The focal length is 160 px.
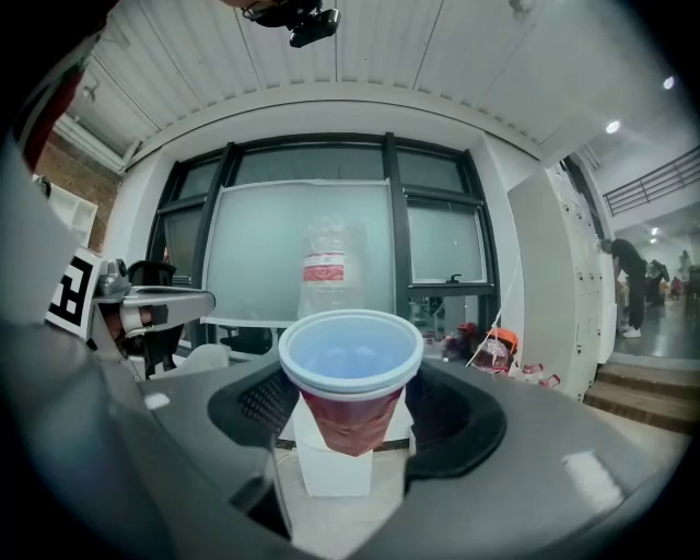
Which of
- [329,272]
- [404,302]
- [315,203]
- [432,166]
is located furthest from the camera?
[432,166]

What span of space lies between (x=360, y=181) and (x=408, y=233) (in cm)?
61.4

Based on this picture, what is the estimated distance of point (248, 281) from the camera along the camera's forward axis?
1170 mm

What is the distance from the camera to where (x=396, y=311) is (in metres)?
1.132

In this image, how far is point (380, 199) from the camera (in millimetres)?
1288

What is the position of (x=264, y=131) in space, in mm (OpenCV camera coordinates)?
(-839, -1380, 1168)

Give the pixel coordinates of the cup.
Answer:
[350, 376]

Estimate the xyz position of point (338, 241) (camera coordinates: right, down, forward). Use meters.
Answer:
(-0.046, -0.121, 0.569)

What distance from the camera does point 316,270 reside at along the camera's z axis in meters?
0.572

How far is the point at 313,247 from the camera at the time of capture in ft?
1.909

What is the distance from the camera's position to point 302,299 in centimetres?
60.5

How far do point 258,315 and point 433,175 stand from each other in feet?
6.643

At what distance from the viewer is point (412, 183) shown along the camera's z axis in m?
1.365

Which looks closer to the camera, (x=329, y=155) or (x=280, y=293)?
(x=280, y=293)

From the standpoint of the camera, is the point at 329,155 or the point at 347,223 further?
the point at 329,155

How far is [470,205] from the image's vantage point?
48.98 inches

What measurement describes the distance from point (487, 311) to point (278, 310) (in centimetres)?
178.1

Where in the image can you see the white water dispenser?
[328, 464]

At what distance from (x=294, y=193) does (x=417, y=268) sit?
1.169 m
